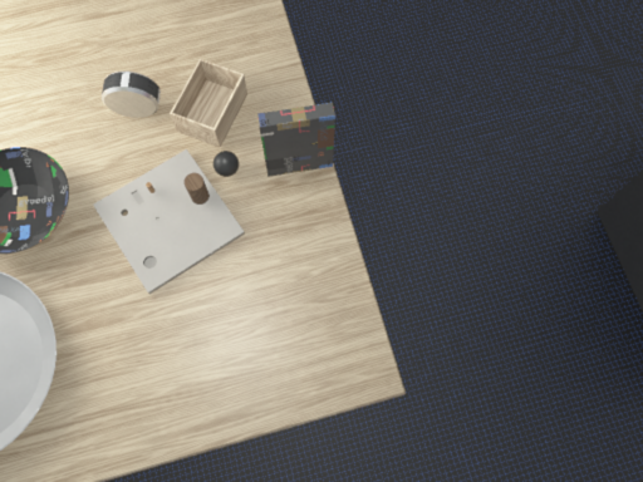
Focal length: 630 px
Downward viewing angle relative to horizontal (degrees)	71
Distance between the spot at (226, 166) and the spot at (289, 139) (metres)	0.121
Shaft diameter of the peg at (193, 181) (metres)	0.028
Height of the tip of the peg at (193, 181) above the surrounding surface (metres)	0.053
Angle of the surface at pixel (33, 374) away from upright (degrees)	89
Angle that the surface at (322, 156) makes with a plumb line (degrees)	0
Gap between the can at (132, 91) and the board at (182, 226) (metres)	0.077
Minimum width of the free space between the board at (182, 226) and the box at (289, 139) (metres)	0.080
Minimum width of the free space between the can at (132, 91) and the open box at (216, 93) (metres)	0.031
